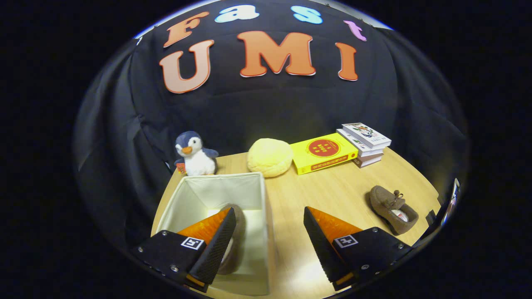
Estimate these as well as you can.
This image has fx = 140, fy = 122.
hey which is further back, the storage box at (216, 195) or the toy penguin at (194, 154)
Answer in a sentence. -> As for the storage box at (216, 195) and the toy penguin at (194, 154), the farther away is the toy penguin.
Does the yellow plush ball at (269, 157) measure less than 40 centimeters from side to side? Write 1 for yes and 0 for no. -> 1
Depth-wise, the yellow plush ball at (269, 157) or the yellow book at (323, 153): which comes first? Answer in a sentence. -> Depth-wise, of the yellow plush ball at (269, 157) and the yellow book at (323, 153), the nearer is the yellow plush ball.
